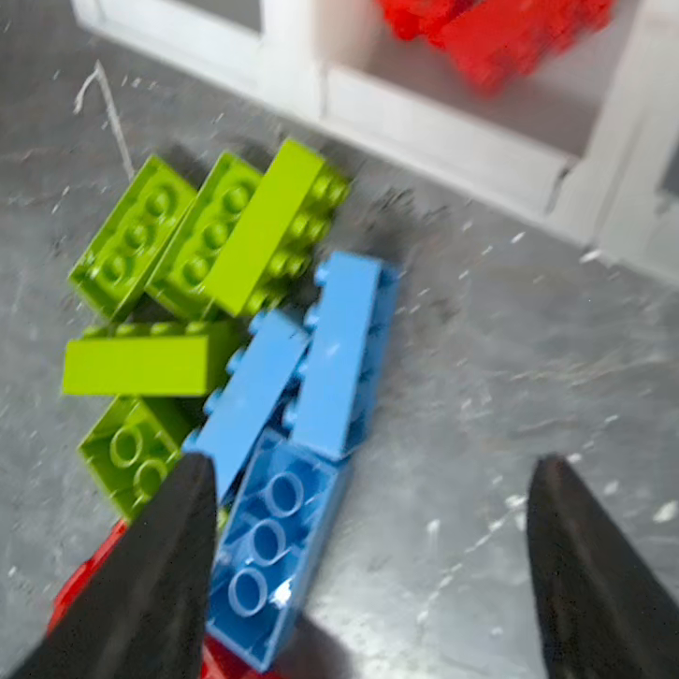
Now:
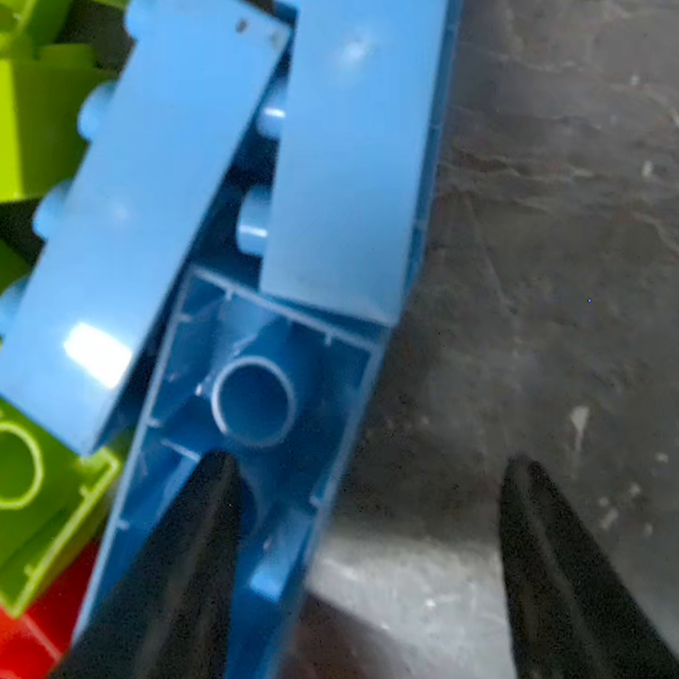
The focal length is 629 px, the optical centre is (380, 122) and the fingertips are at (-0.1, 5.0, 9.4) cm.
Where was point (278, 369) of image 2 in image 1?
[294, 479]
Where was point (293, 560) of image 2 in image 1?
[291, 578]
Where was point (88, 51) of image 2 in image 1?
[230, 326]
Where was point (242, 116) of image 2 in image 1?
[290, 368]
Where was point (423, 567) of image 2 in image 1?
[357, 600]
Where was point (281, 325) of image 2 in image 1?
[298, 461]
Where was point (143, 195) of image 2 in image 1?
[250, 397]
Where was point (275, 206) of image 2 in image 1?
[299, 406]
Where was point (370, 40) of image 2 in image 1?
[338, 345]
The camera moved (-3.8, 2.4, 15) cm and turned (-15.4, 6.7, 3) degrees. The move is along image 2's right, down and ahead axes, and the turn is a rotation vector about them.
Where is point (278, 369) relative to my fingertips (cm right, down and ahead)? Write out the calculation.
Match in image 1: (294, 479)
Lens distortion: small, but non-square pixels can throw off triangulation
Depth by eye ≈ 9.2 cm
Right of the camera ≈ -1.5 cm
Down from the camera ≈ 3.4 cm
Offset = (right, down, depth) - fingertips = (-1.5, 3.4, 9.2) - (-0.1, 5.0, 9.4) = (-1.4, -1.6, -0.2) cm
Between the fingers? maybe
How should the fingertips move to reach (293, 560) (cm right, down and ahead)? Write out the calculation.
Match in image 1: (291, 578)
Lens distortion: small, but non-square pixels can throw off triangulation
Depth by eye ≈ 9.6 cm
Right of the camera ≈ -1.3 cm
Down from the camera ≈ 6.2 cm
Offset = (right, down, depth) - fingertips = (-1.3, 6.2, 9.6) - (-0.1, 5.0, 9.4) = (-1.2, 1.2, 0.2) cm
Between the fingers? maybe
